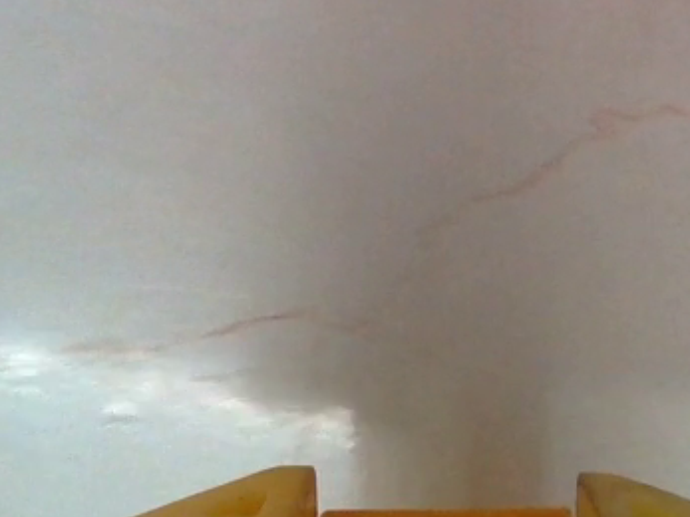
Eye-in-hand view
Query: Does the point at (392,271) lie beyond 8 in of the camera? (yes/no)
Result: No.
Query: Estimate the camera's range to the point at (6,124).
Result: About 4.3 in.
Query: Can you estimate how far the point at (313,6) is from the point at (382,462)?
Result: About 2.6 in.
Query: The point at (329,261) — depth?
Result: About 4.4 in.
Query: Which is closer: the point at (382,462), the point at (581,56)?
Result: The point at (581,56).
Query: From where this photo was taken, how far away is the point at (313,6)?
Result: About 4.0 in.
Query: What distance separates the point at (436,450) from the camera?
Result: About 4.6 in.
